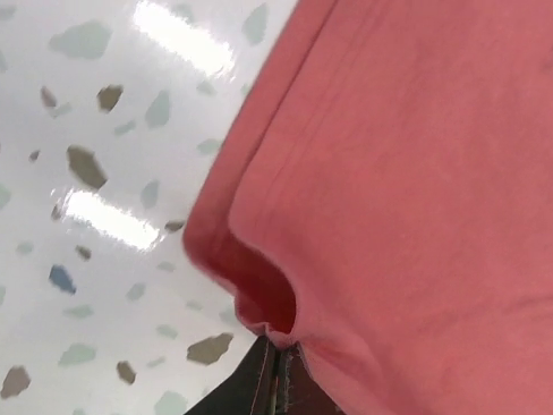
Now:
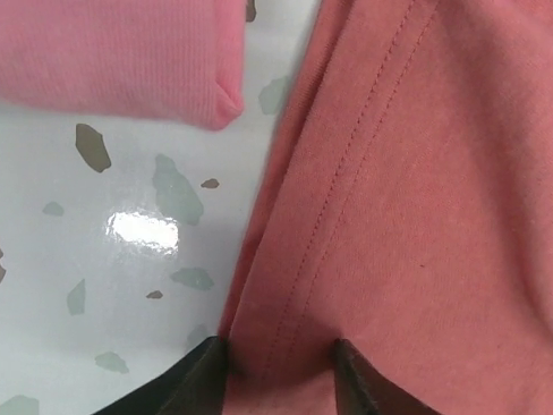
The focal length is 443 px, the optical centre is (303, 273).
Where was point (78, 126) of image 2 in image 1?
out of view
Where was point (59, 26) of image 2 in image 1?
out of view
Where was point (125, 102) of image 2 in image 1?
out of view
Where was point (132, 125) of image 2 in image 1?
out of view
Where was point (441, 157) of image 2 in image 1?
out of view
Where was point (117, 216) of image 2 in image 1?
out of view
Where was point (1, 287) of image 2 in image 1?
out of view
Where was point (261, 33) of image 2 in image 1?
out of view
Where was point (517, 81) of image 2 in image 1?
out of view
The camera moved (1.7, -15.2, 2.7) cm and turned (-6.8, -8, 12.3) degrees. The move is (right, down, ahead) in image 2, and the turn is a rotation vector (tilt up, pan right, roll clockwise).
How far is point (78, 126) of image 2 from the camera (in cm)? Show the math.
Same point in image 1: out of view, so can't triangulate
Depth by eye ≈ 12.4 cm
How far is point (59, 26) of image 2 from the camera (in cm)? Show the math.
Same point in image 1: out of view, so can't triangulate
Depth by eye ≈ 5.3 cm
